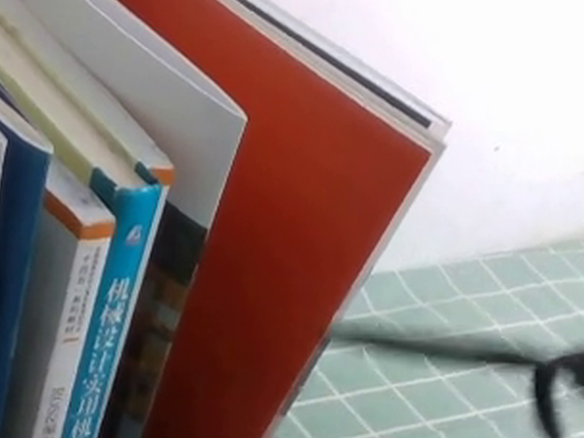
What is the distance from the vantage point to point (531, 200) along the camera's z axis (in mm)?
1030

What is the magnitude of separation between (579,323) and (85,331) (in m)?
0.67

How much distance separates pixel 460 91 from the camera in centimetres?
87.6

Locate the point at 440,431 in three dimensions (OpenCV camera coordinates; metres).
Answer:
(0.102, 0.146, 0.806)

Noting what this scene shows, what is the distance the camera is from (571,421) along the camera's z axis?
0.87m

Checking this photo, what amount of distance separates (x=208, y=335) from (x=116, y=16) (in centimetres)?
15.2

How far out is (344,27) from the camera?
0.77m

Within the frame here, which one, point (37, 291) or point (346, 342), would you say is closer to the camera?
point (37, 291)

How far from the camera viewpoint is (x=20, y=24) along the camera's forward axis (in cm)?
48.1

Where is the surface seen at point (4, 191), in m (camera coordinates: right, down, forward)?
(-0.091, -0.009, 0.365)

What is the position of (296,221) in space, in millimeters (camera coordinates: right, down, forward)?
(2, 1, 497)

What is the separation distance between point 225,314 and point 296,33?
127 mm

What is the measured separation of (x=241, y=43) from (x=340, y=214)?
3.62 inches

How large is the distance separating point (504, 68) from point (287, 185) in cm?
43.4

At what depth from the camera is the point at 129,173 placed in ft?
1.31

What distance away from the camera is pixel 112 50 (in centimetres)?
46.3

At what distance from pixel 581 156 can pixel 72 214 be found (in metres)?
0.73

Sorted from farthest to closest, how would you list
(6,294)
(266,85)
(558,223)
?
(558,223), (266,85), (6,294)

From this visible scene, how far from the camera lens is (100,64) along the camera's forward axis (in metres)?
0.47

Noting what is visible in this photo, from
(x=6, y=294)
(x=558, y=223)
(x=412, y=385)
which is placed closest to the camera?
(x=6, y=294)

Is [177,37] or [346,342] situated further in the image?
[346,342]

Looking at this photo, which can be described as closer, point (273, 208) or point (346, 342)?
point (273, 208)

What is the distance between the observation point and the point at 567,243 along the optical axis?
3.656 ft
